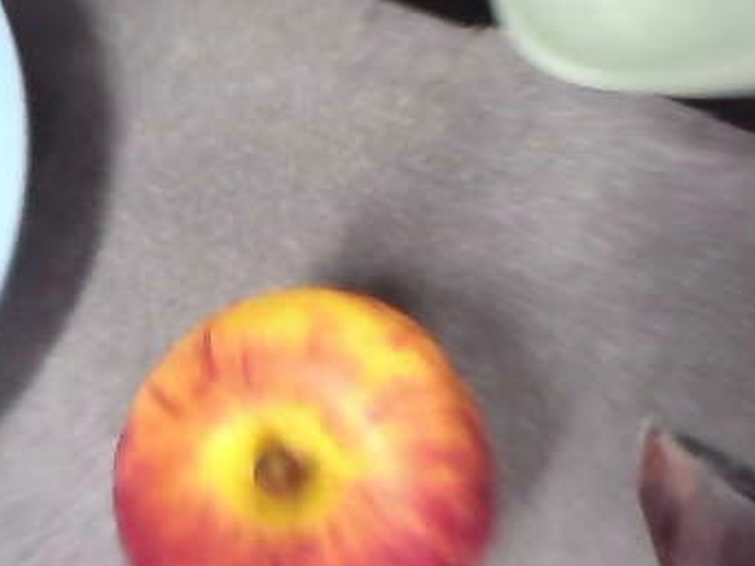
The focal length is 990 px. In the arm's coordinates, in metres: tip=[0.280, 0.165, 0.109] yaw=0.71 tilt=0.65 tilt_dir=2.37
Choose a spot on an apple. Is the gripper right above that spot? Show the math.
Apple: at (306, 481)
Spot straight below the gripper: (312, 464)
Offset right in the picture ≈ -0.002 m
Offset up in the picture ≈ -0.002 m
Picture right, in the arm's axes = (cos(yaw), sin(yaw)) = (cos(0.71), sin(0.71)) = (0.758, 0.652)
Picture up, in the arm's axes = (-sin(yaw), cos(yaw)) = (-0.652, 0.758)
Move = offset right × picture right + offset up × picture up = -0.002 × (0.758, 0.652) + (-0.002) × (-0.652, 0.758) = (0.000, -0.003) m
New position = tip + move = (0.280, 0.165) + (0.000, -0.003) = (0.280, 0.162) m
Distance to move = √(0.000² + (-0.003)²) = 0.003 m
Lined up (within 0.02 m)? 0.003 < 0.02, so yes
